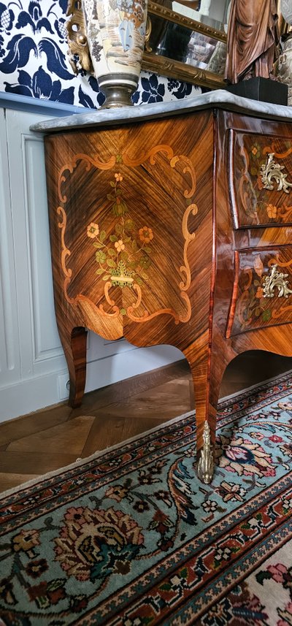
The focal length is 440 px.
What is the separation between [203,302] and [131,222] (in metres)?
0.21

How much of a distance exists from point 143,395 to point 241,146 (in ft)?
2.28

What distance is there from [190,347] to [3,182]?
20.9 inches

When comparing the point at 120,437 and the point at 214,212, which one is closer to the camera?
the point at 214,212

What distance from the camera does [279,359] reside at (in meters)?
1.48

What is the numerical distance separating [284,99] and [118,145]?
1.31ft

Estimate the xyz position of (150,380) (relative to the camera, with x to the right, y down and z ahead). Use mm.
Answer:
(14, 194, 1282)

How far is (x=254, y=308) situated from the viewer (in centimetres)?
78

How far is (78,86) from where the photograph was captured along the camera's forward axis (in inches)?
41.1

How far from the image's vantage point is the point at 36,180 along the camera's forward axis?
3.26ft

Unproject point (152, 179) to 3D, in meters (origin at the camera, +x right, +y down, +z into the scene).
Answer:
(0.01, -0.23, 0.76)

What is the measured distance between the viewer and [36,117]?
0.96 metres

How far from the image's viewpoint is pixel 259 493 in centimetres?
76

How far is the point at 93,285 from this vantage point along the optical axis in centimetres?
91

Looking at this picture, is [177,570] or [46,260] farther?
[46,260]

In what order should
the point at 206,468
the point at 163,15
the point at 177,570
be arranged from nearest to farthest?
the point at 177,570
the point at 206,468
the point at 163,15

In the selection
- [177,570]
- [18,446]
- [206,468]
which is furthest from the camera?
[18,446]

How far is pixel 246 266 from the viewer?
75 centimetres

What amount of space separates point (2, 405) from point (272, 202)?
725 mm

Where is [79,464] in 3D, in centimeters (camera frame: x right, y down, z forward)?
(-12, 29, 84)

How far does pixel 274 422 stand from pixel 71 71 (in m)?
0.93

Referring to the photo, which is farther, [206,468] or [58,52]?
[58,52]

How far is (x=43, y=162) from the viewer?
1002mm
